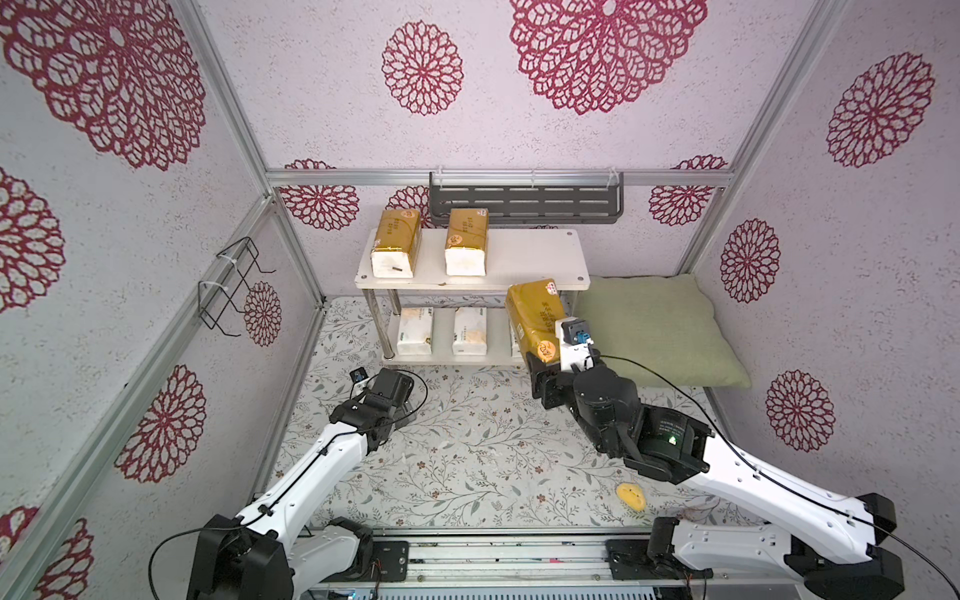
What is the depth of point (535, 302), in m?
0.630
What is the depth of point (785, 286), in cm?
83.0
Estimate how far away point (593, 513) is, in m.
0.820
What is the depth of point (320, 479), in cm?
47.8
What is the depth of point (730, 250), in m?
1.006
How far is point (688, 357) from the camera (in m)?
0.941
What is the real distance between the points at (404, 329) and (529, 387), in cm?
37.7
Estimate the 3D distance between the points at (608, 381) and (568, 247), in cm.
50.5
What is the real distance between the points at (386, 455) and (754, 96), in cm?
118.1
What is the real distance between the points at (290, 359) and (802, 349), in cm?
129.9
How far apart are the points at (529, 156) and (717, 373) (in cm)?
72.0
